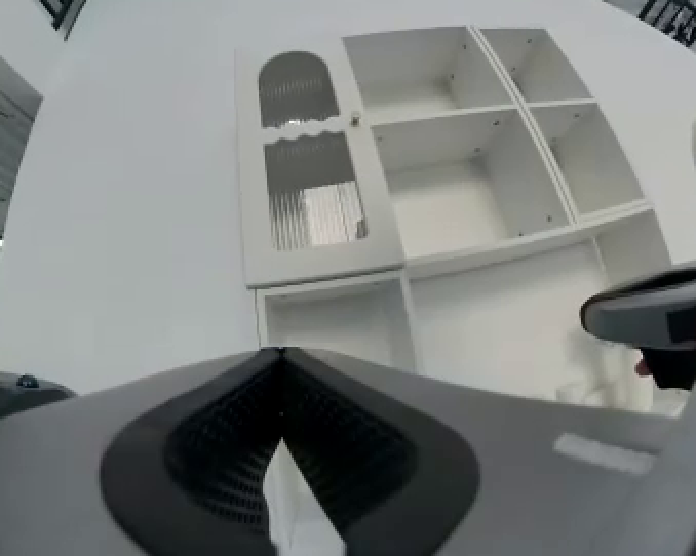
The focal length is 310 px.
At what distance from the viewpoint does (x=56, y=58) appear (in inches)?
34.00

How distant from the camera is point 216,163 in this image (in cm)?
81.5

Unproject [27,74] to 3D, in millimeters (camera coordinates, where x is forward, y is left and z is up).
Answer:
(715, 1421, 858)

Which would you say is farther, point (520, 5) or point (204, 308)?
point (520, 5)

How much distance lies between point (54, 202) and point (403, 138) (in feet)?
3.902

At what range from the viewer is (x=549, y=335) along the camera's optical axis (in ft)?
2.701

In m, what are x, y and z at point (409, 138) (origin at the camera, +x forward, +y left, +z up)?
(0.698, -0.158, 0.325)

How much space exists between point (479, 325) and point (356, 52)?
0.802m

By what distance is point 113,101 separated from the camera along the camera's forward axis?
84.1 centimetres

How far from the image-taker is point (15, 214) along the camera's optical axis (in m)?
0.758

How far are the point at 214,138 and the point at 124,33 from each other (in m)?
0.929

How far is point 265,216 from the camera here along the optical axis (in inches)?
22.03

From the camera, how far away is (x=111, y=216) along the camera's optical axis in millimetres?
778

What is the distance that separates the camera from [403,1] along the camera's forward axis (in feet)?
3.157

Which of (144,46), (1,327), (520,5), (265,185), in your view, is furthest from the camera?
(520,5)

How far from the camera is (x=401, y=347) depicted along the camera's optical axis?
643 mm

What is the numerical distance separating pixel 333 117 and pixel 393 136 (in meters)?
0.156

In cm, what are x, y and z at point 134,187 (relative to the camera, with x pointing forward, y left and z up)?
(79.4, 66.9, 26.5)

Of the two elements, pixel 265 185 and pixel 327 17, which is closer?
pixel 265 185

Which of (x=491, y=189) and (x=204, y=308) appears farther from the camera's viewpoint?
(x=491, y=189)

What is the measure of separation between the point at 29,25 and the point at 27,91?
13.53 inches

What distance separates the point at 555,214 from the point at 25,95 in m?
2.083

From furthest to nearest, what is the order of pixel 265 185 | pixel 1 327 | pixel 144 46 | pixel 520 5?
pixel 520 5, pixel 144 46, pixel 1 327, pixel 265 185
